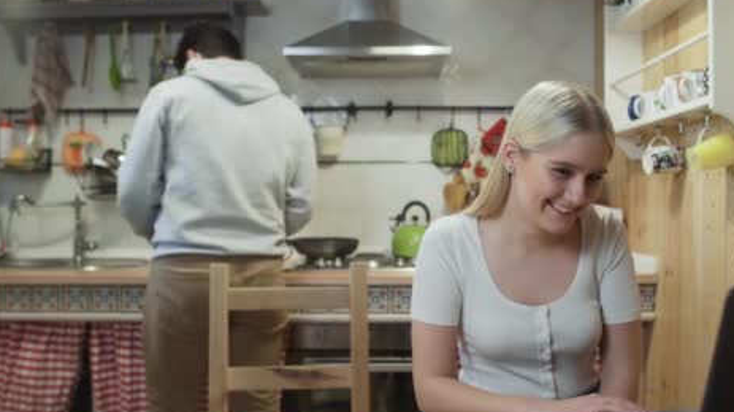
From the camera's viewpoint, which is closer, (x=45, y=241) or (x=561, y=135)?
(x=561, y=135)

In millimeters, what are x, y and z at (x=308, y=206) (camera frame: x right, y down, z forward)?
(-176, 3, 2118)

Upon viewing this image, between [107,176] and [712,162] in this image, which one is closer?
[712,162]

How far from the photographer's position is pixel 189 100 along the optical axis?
6.11 ft

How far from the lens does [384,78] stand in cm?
279

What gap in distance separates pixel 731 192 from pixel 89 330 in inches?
75.0

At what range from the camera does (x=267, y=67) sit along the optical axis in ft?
9.19

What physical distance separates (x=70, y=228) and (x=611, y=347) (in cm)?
234

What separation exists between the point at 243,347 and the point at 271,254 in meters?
0.27

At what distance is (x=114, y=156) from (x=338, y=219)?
90 cm

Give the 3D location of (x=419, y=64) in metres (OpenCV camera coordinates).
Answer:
(0.19, -0.52, 2.60)

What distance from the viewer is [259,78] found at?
1952 mm

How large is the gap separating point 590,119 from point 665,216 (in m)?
1.09

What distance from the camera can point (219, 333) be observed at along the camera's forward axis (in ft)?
4.15

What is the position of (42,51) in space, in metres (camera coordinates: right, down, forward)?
(-1.26, -0.60, 2.76)

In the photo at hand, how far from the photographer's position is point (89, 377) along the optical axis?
239 cm

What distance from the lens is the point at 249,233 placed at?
6.28ft

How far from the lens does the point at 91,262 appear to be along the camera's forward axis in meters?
2.73

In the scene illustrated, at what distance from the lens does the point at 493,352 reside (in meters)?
1.15

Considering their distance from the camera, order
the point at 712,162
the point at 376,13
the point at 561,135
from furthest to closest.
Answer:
the point at 376,13
the point at 712,162
the point at 561,135

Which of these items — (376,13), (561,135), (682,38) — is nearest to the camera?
(561,135)

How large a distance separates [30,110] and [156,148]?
1241 mm

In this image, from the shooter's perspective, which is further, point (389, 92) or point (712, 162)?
point (389, 92)
